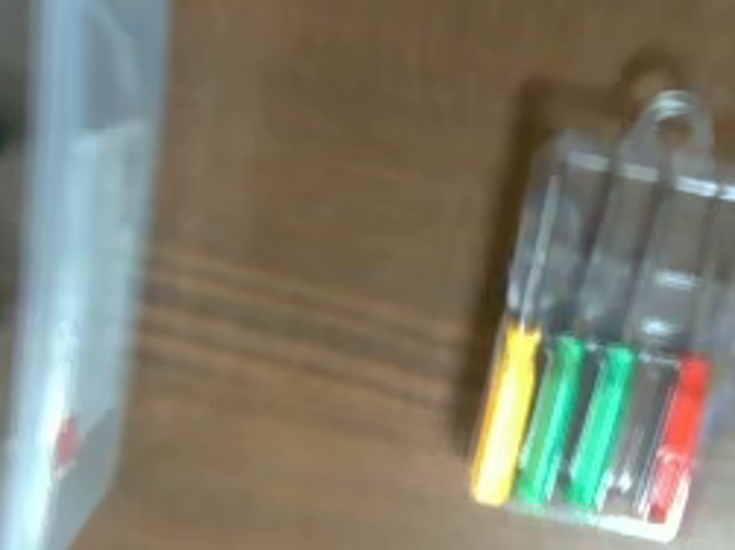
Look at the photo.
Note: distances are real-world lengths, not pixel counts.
distance from the spot at <57, 481> to the spot at <721, 413> is roughly 196 mm
distance from the spot at <493, 127> to the spot at <282, 510> is roughly 141 mm
distance from the spot at <291, 294> to the spot at <153, 127> is roughly 63 mm
The camera is separated from the spot at <721, 413> by 290 mm.
From the viewpoint of this photo, the spot at <291, 294> is 298 mm away.
Relative to the camera, the spot at <487, 343> sits at a depth of 294 mm.
The camera is separated from the spot at <282, 510> by 313 mm.
In the comparison between the spot at <493, 127> and the spot at <57, 481>, the closer to the camera is the spot at <57, 481>.
